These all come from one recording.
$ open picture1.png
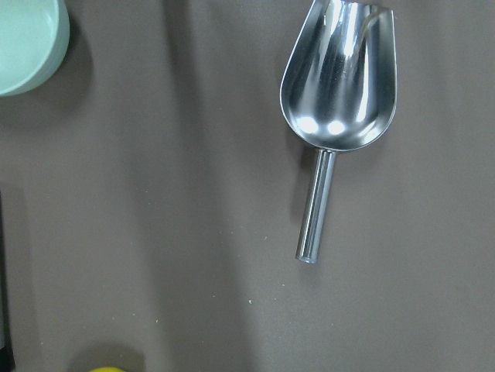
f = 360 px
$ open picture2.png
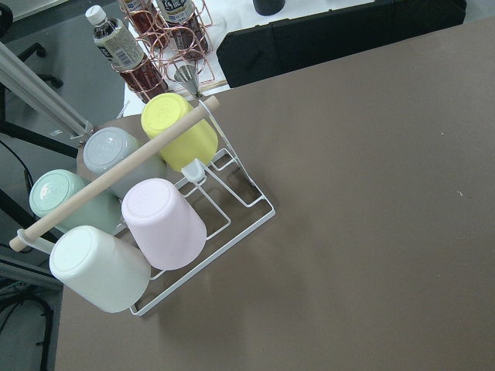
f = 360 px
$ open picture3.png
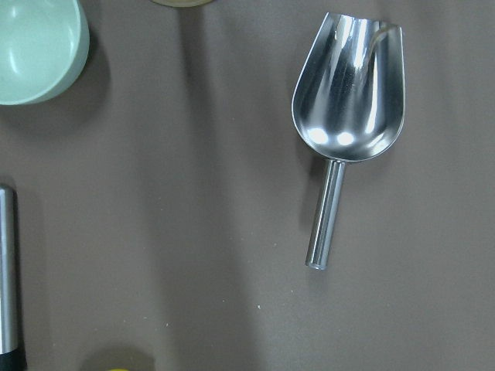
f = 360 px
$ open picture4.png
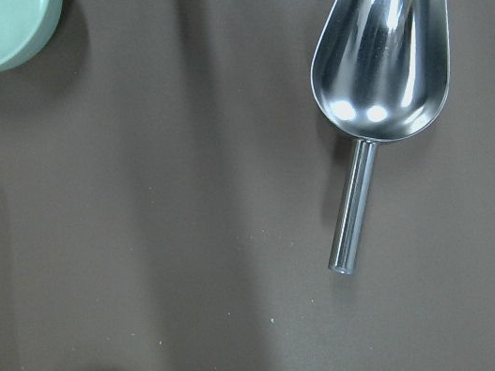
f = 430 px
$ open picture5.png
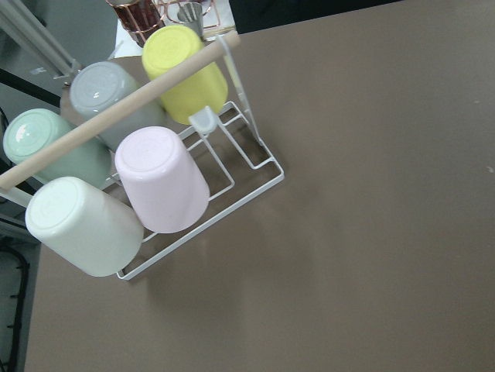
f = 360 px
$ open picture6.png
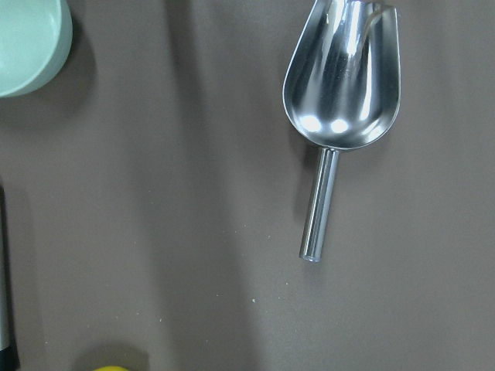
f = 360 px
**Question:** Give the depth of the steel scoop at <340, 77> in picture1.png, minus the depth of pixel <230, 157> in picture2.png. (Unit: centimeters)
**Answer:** -22.4cm

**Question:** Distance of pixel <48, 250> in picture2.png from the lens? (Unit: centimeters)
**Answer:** 37.1cm

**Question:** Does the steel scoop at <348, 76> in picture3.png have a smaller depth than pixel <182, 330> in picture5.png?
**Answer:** Yes

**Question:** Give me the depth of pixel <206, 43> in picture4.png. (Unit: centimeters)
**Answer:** 35.4cm

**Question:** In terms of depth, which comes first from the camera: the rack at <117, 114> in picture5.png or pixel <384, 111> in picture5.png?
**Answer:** The rack at <117, 114> in picture5.png

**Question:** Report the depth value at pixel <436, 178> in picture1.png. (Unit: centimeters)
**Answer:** 33.5cm

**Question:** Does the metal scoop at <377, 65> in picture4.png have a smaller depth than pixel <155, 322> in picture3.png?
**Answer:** Yes

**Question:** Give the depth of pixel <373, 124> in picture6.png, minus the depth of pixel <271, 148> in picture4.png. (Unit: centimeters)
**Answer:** -5.1cm

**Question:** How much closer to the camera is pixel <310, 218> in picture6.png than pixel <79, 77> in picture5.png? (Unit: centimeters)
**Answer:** 4.5cm

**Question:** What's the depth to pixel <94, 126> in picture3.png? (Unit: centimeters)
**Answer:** 36.9cm

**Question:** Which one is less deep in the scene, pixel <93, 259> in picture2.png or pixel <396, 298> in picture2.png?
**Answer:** Pixel <93, 259> in picture2.png

